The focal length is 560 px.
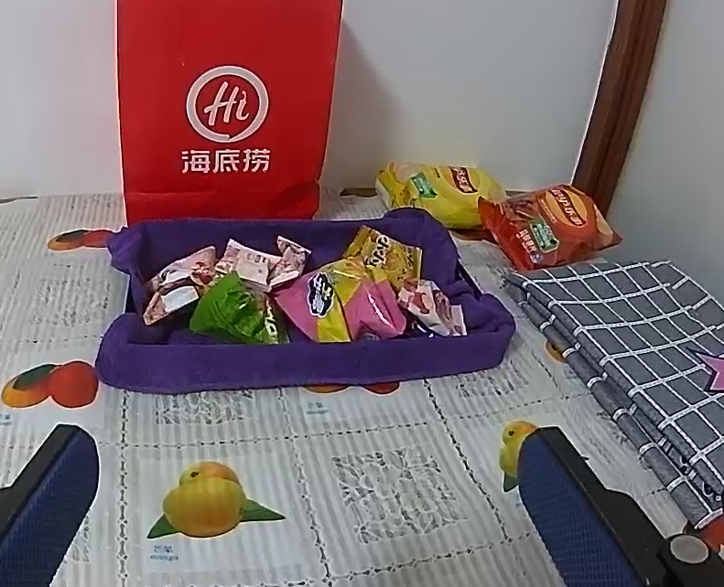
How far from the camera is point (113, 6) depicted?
543 millimetres

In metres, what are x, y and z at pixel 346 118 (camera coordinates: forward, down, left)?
(0.721, -0.232, 0.018)

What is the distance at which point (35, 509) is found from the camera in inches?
3.10

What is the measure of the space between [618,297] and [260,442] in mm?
429

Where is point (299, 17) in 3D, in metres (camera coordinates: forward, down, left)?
(0.515, -0.277, 0.058)

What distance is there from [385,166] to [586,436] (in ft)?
1.461

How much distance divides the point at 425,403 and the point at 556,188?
402 millimetres

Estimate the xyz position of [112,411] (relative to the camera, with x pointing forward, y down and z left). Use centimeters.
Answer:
(38.5, 9.0, 18.5)

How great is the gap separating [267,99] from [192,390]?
1.026ft

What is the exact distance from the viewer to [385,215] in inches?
26.43

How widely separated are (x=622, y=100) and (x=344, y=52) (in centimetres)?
45.0

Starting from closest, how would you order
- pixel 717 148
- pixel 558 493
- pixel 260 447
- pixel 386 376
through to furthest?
pixel 558 493 → pixel 260 447 → pixel 386 376 → pixel 717 148

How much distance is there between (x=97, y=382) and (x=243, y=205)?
0.940 feet

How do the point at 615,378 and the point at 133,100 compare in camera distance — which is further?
the point at 133,100

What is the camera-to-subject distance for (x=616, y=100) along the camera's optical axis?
0.783m

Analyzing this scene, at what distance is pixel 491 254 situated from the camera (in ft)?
2.240

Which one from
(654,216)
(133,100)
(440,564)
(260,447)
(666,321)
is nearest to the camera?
(440,564)

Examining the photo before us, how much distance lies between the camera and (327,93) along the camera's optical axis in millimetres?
574

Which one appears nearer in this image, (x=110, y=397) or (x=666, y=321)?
(x=110, y=397)

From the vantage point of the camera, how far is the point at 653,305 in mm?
596

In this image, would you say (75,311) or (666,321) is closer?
(75,311)

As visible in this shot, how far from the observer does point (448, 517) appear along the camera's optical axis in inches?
14.08

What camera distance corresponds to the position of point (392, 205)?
721 mm
